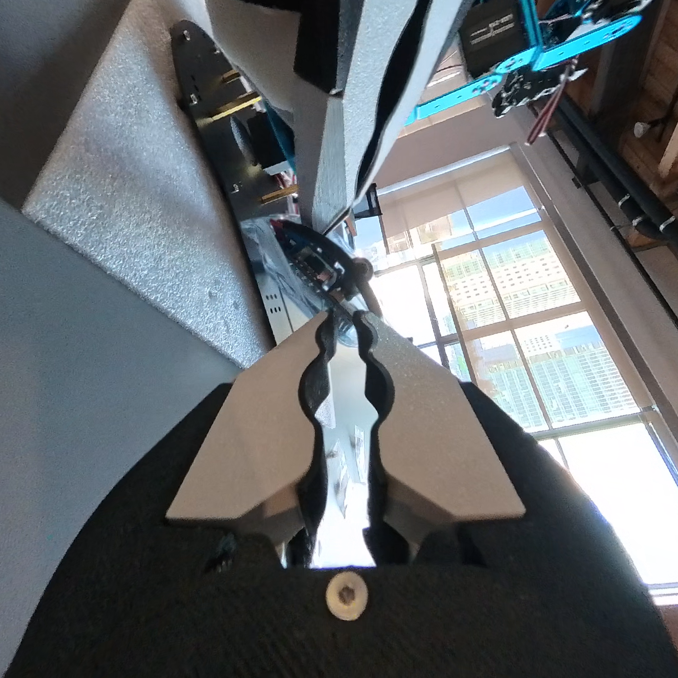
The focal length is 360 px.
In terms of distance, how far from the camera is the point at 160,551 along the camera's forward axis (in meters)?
0.060

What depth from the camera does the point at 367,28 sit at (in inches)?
3.41

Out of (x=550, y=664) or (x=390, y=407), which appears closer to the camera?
(x=550, y=664)

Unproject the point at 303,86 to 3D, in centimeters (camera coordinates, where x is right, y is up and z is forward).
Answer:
(-0.9, 6.6, 9.7)

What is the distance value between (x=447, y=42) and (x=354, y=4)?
6.4 centimetres

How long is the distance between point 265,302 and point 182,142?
0.355ft

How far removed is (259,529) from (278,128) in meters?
0.258

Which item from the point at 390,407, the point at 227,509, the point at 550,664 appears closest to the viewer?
the point at 550,664

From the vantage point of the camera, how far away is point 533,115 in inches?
180.13

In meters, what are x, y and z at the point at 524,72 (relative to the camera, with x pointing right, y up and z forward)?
(0.177, 0.253, 0.343)

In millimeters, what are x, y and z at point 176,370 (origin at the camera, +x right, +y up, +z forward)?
(-77, -15, 175)

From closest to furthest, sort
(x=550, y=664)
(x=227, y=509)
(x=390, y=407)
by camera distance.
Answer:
(x=550, y=664) < (x=227, y=509) < (x=390, y=407)

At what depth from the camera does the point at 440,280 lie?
444.8 centimetres

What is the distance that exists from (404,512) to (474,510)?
0.042ft

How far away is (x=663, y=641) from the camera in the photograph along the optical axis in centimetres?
4.7

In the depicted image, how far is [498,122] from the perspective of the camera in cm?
487.7

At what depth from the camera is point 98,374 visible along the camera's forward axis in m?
0.136

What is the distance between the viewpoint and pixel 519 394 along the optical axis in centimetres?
349.8

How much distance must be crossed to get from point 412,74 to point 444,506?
126 mm

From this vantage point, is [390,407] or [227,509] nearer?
[227,509]

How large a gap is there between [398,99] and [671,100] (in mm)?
4188

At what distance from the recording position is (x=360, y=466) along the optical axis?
0.412 meters
